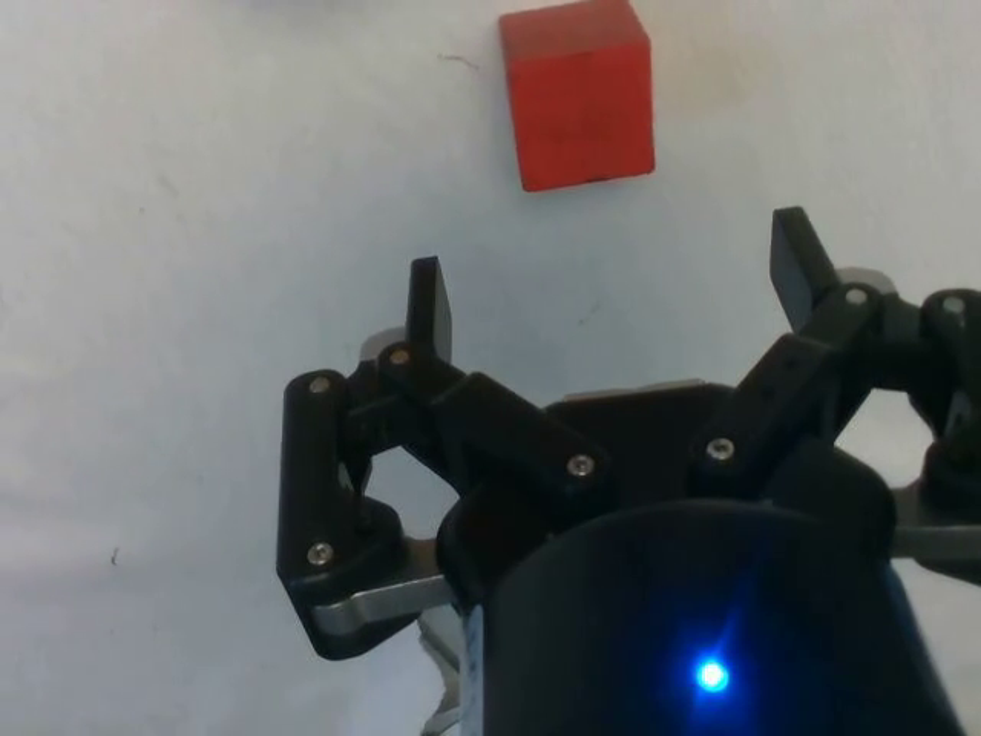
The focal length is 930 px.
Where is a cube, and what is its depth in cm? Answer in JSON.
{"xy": [577, 91], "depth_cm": 31.9}
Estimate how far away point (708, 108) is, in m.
0.380
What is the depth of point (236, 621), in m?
0.567
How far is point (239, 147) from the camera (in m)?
0.379
